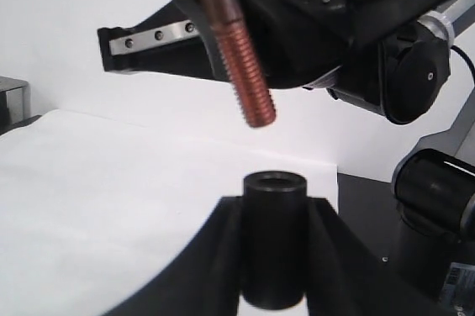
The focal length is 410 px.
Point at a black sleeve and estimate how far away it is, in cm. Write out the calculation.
Location: (273, 239)
Opposite edges: (272, 309), (276, 171)
Apparent size = sqrt((276 - 272)^2 + (309 - 171)^2) = 138 px
True size: about 3.5 cm
Depth = focal length * true size / apparent size = 410 * 3.5 / 138 = 10.4 cm
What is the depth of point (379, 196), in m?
0.712
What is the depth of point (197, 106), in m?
0.765
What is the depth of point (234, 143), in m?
0.780
